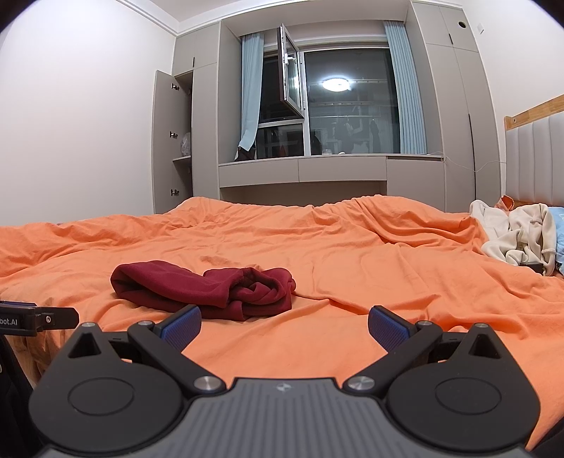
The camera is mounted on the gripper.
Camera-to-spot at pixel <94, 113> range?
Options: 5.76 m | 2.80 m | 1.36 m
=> 1.36 m
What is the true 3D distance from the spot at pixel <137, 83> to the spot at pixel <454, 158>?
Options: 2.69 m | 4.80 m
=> 2.69 m
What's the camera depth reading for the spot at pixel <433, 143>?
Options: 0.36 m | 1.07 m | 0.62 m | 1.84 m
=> 1.84 m
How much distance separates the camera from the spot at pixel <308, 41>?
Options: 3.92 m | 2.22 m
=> 2.22 m
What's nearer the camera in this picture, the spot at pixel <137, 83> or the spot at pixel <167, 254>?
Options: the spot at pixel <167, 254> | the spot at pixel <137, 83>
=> the spot at pixel <167, 254>
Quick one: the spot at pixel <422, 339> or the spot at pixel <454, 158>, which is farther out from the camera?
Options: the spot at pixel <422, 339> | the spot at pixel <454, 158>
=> the spot at pixel <454, 158>
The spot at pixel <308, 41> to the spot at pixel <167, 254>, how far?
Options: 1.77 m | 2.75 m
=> 2.75 m
